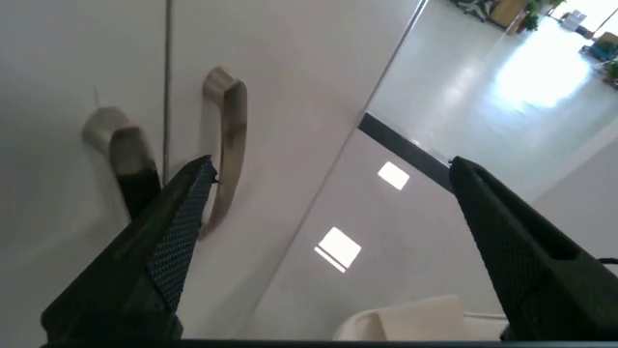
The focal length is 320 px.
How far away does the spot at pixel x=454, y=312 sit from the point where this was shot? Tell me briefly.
Roughly 285 millimetres.

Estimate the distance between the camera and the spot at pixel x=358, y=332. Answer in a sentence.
It's 294 millimetres away.

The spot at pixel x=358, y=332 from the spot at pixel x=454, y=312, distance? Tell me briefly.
About 89 millimetres apart.

